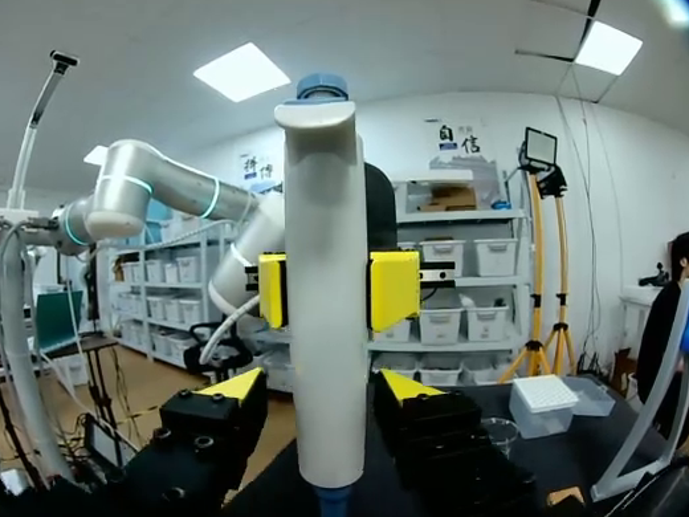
Please tell me the depth of the point at column 498, row 236 as seen from the camera. Measure in centimeters. Digits only.
Answer:
195
Depth reading at the point at column 435, row 153 in centimeters? Digits only.
Answer:
219
the depth at the point at column 506, row 94 in centimeters? Digits only.
Answer:
197
In three-dimensional space, how far apart are the point at column 506, row 94 and the point at column 498, row 236 in centimeters? Digits only.
Answer:
141
What depth would a depth sensor at the camera report for the point at column 153, row 408 in centimeters? Digits only.
Answer:
153
I'd like to know which is nearer the camera: the point at column 486, row 264 or the point at column 543, row 231.
Answer:
point at column 486, row 264
